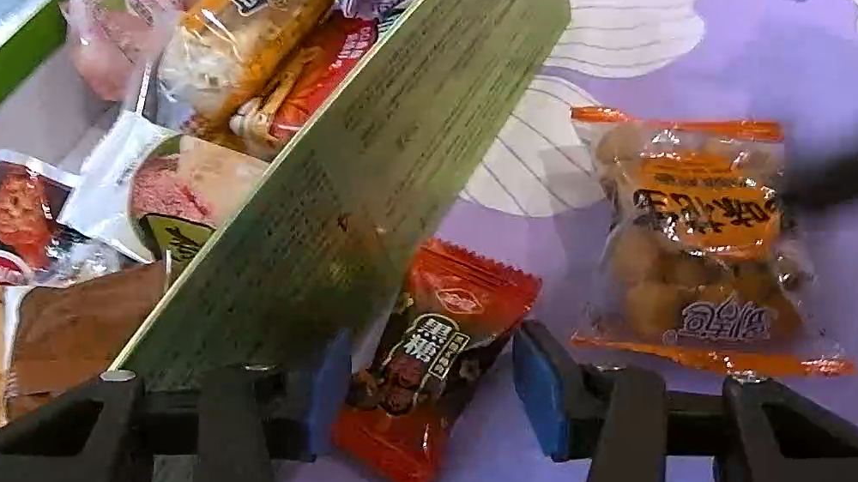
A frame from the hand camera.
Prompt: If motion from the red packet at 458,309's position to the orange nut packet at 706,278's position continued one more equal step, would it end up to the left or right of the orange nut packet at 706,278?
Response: right

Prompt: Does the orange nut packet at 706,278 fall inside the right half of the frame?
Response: yes

